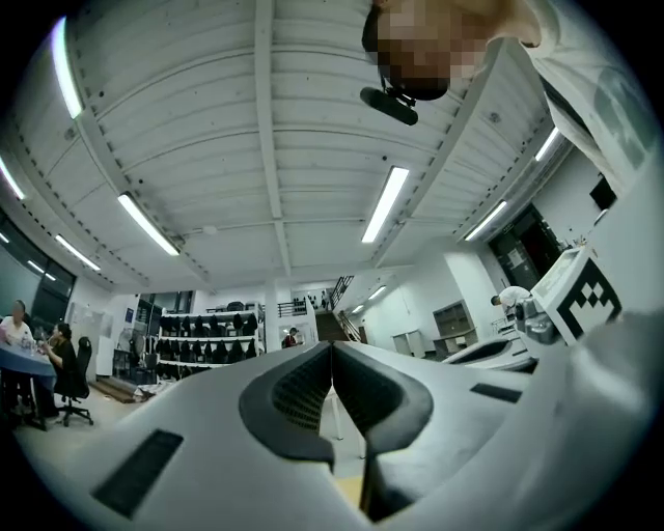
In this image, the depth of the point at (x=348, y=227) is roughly 270 cm.
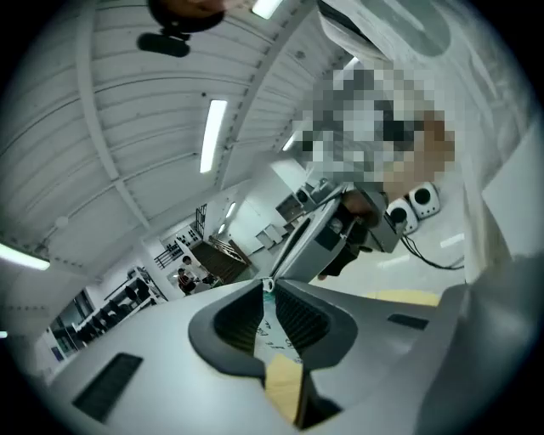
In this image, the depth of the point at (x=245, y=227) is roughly 569 cm.
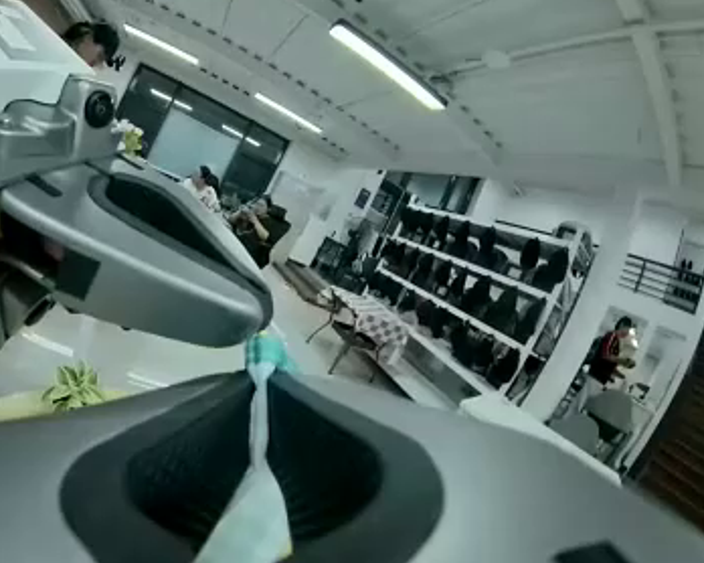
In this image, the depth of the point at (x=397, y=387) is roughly 336 cm.
